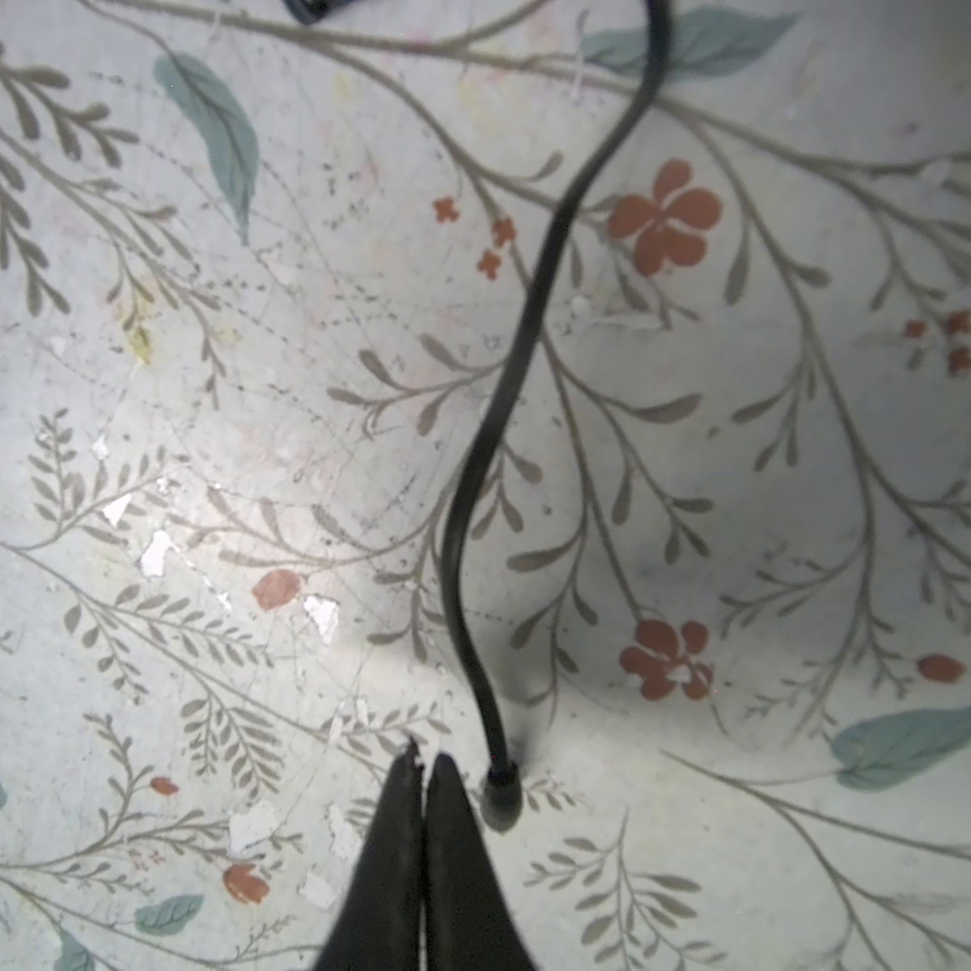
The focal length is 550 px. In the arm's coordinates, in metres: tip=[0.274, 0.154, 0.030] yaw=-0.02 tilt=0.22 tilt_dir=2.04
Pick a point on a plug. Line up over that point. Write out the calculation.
Plug: at (498, 804)
Spot straight below the gripper: (430, 696)
Offset right in the image ≈ 0.015 m
Offset up in the image ≈ -0.025 m
Image right, in the arm's axes = (cos(yaw), sin(yaw)) = (cos(-0.02), sin(-0.02)) = (1.000, -0.020)
Image up, in the arm's axes = (-sin(yaw), cos(yaw)) = (0.020, 1.000)
Move = offset right × image right + offset up × image up = 0.015 × (1.000, -0.020) + (-0.025) × (0.020, 1.000) = (0.014, -0.025) m
New position = tip + move = (0.274, 0.154) + (0.014, -0.025) = (0.288, 0.129) m
Length of the move = √(0.014² + (-0.025)²) = 0.029 m
Lined up to begin with (within 0.02 m)? 0.029 ≥ 0.02, so no
